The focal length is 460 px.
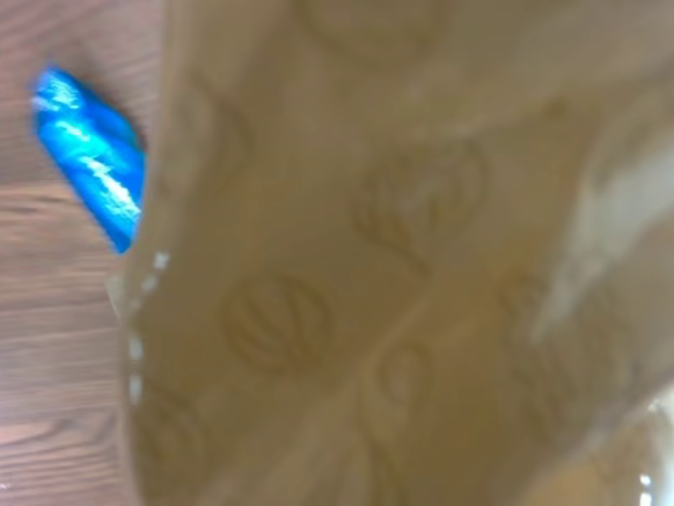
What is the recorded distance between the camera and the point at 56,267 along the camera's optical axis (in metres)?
0.292

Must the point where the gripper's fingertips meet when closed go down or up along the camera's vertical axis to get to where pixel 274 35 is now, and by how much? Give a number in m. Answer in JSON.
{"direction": "up", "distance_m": 0.154}

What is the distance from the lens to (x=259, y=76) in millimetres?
257

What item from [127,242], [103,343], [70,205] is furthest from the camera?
[103,343]

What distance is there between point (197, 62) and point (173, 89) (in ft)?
0.066

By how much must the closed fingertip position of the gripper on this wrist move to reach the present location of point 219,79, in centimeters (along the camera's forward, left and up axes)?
(16.1, 6.8, 13.1)

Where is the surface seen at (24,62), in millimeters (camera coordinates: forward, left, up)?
(258, 174, 106)

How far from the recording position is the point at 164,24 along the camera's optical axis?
25.3 centimetres

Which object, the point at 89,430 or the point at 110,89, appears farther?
the point at 89,430

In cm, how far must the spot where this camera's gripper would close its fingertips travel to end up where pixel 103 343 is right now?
26.5

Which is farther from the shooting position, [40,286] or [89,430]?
[89,430]

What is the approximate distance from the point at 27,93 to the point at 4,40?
28 millimetres

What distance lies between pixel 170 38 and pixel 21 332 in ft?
0.693

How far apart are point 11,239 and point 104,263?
56mm

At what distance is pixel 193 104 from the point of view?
25.7cm

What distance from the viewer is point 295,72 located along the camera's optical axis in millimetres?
258

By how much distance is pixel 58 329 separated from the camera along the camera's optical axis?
0.995 ft

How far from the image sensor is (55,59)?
25.8 cm

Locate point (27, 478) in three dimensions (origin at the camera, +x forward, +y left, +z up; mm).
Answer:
(336, 225, -164)

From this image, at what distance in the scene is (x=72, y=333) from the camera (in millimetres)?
305

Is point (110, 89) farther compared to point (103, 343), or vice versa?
point (103, 343)

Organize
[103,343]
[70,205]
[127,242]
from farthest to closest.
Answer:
[103,343] > [70,205] > [127,242]

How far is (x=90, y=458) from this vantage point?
1.091 feet

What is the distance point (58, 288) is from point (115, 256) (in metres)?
0.045

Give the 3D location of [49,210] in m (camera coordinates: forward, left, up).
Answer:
(0.281, 0.174, 0.026)
